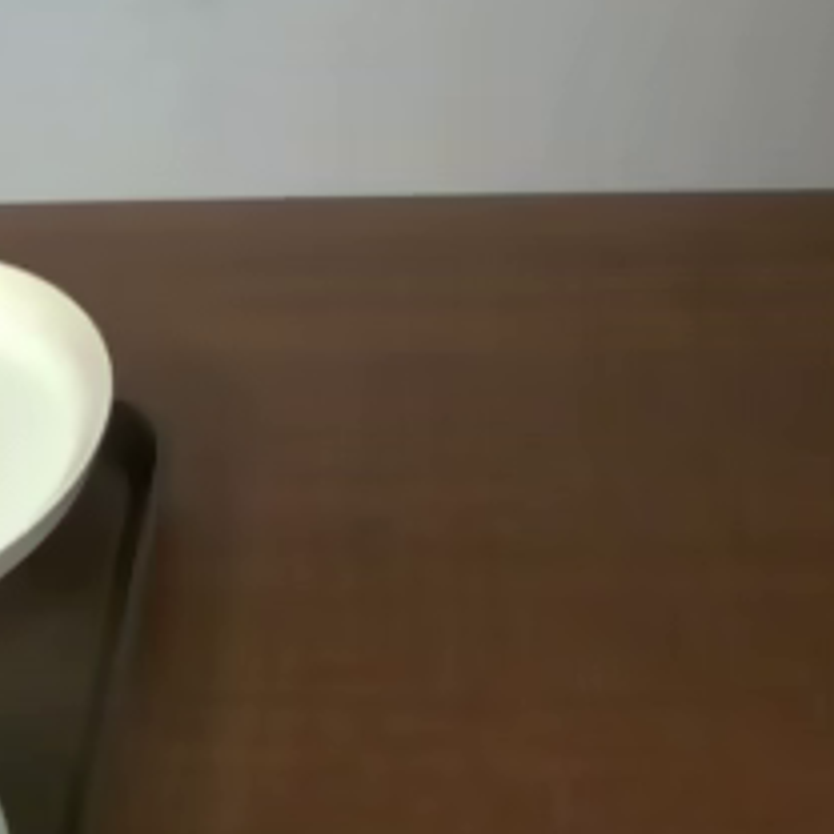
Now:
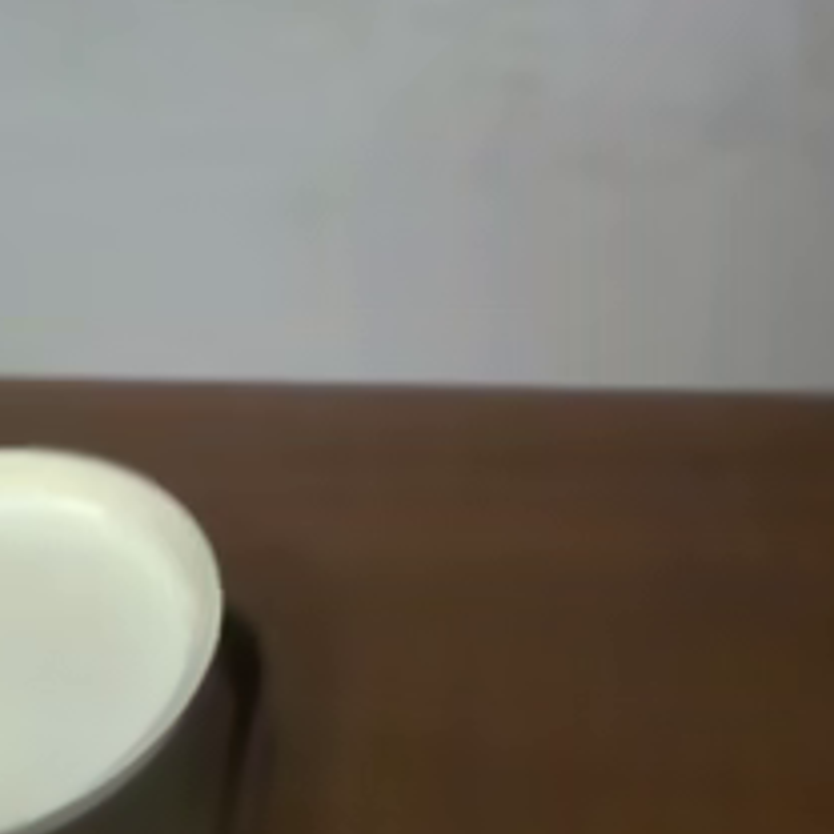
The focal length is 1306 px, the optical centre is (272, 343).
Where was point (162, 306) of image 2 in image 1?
[53, 120]
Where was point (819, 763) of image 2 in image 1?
[748, 522]
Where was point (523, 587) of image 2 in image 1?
[437, 375]
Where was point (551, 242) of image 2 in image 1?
[462, 35]
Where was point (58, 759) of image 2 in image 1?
out of view
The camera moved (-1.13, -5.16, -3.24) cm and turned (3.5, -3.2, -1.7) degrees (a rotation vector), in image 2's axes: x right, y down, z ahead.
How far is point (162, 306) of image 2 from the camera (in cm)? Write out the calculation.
Same point in image 1: (53, 120)
Lens distortion: small
With the camera's turn undone = (53, 120) rotated by (-3.5, 3.2, 1.7) degrees = (134, 198)
Disparity in y = 198 − 306 = -108 px
Pixels from centre = 198 − 343 = -145 px
Depth = (focal length × move down − pixels from centre × move ahead) ÷ disparity = (1306 × (-5.16) − (-145) × (-3.24)) ÷ (-108) = (-6738.96 − 469.8) ÷ (-108) = -7208.76 ÷ (-108) = 66.7 cm
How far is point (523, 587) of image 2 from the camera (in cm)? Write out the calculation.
Same point in image 1: (437, 375)
Lens distortion: small
With the camera's turn undone = (437, 375) rotated by (-3.5, 3.2, 1.7) degrees = (510, 462)
Disparity in y = 462 − 587 = -125 px
Pixels from centre = 462 − 343 = 119 px
Depth = (focal length × move down − pixels from centre × move ahead) ÷ disparity = (1306 × (-5.16) − 119 × (-3.24)) ÷ (-125) = (-6738.96 − (-385.56)) ÷ (-125) = -6353.4 ÷ (-125) = 50.8 cm
